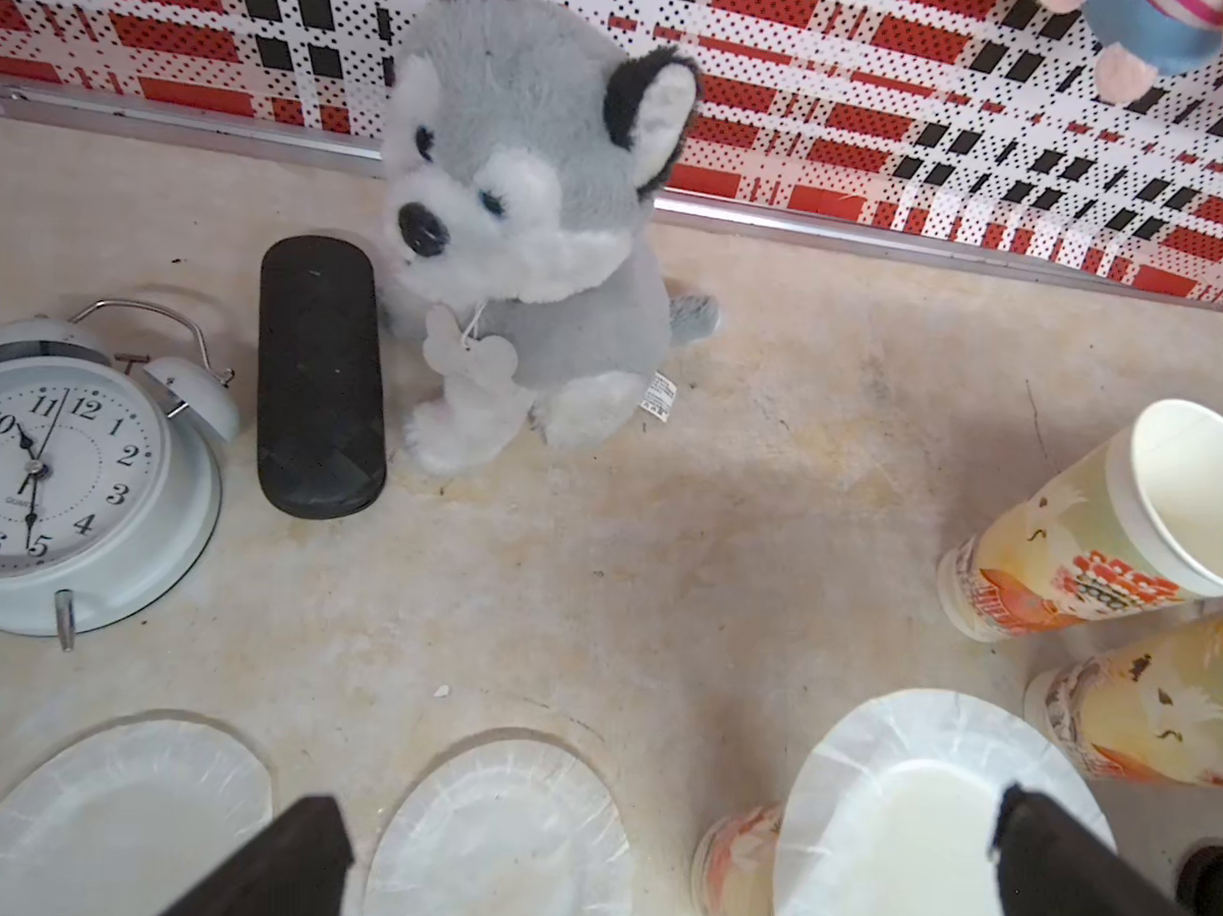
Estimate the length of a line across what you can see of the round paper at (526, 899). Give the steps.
Actual size ≈ 12.0 cm
Edges: (366, 899), (630, 899)
Apparent size = 630 − 366 = 264 px
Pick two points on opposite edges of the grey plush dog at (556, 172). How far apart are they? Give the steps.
Actual size ≈ 11.2 cm
Edges: (388, 188), (673, 162)
Apparent size = √((673 − 388)² + (188 − 162)²) = 286 px
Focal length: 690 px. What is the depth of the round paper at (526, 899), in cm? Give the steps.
Depth = focal length × actual size ÷ apparent size = 690 × 12.0 ÷ 264 = 31.4 cm
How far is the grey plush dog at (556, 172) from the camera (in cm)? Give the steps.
Depth = focal length × actual size ÷ apparent size = 690 × 11.2 ÷ 286 = 27.0 cm
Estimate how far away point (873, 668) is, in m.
0.42
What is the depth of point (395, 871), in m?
0.31
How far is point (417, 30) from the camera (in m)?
0.26
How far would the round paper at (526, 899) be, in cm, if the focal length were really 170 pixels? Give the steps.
Depth = focal length × actual size ÷ apparent size = 170 × 12.0 ÷ 264 = 7.7 cm
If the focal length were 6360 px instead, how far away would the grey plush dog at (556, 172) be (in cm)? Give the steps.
Depth = focal length × actual size ÷ apparent size = 6360 × 11.2 ÷ 286 = 249.1 cm
